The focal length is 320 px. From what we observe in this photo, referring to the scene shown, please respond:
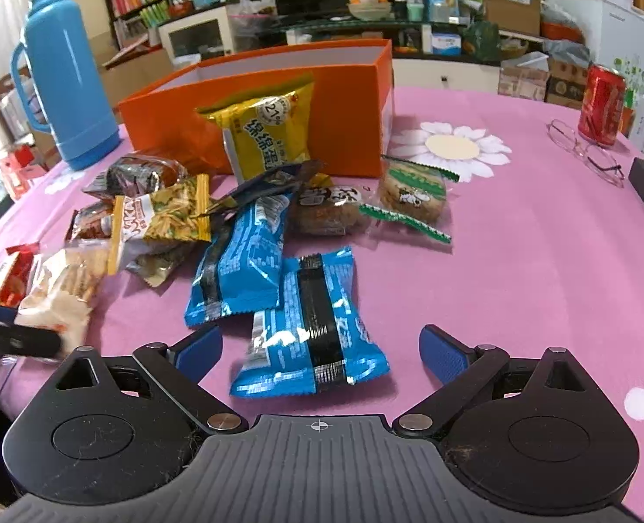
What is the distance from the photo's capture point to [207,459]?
0.05 meters

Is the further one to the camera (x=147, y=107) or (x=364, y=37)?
(x=364, y=37)

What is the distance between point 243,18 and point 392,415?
1821 mm

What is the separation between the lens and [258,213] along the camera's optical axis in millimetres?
193

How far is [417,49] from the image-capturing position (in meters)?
1.25

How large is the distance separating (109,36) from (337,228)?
256.8cm

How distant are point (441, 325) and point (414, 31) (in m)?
1.57

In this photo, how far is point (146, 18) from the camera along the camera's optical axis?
56.08 inches

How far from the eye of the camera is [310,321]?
148 millimetres

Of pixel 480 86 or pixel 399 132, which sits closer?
pixel 399 132

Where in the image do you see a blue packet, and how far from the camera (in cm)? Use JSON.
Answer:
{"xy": [312, 322], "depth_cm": 14.8}

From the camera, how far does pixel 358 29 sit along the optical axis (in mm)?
1269

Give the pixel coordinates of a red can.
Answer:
[600, 104]

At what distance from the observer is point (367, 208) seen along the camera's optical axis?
210 mm

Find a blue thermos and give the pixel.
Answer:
(63, 87)

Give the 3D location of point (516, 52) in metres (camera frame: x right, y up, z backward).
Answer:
(0.929, 0.989, -1.104)

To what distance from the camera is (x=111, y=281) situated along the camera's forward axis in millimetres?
221

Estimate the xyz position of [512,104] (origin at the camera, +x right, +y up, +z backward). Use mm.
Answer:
(300, 245, -405)

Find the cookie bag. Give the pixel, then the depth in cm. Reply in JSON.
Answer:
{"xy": [59, 291], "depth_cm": 16.8}

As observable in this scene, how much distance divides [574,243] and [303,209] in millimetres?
206
